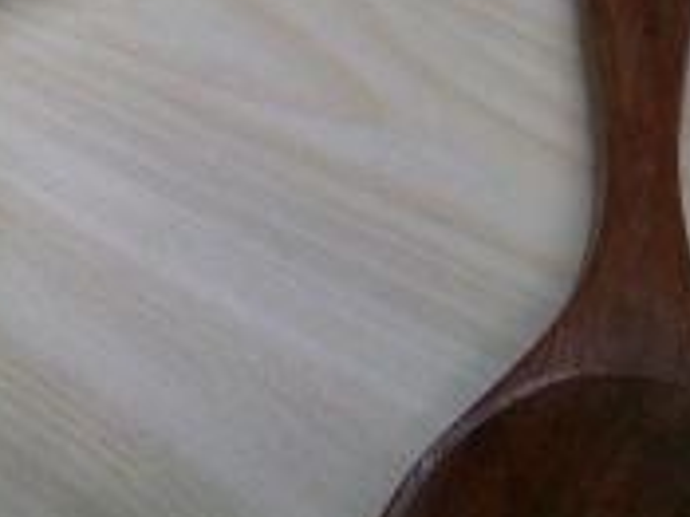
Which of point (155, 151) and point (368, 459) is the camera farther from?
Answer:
point (155, 151)
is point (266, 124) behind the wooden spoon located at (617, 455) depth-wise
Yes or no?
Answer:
yes
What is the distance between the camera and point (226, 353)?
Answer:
13.6 centimeters
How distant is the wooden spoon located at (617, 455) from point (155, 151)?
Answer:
9.1 centimeters
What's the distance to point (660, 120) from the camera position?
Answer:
15.2 centimeters
